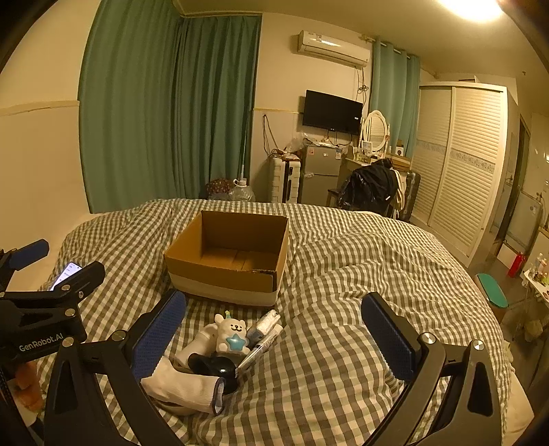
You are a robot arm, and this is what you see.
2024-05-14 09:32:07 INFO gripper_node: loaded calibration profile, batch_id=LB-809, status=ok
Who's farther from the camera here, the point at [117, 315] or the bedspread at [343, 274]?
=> That would be the bedspread at [343, 274].
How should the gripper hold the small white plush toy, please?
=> Gently, around its soft body.
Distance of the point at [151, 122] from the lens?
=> Roughly 55.9 inches from the viewpoint.
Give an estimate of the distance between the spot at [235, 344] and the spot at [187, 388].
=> Best guess: 4.1 inches.
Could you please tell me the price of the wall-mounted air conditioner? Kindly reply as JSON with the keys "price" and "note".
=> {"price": null, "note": "The price can't be told from the photo."}
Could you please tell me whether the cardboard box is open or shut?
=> The cardboard box is open.
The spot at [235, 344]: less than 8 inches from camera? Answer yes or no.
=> no
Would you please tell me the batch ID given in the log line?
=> LB-809
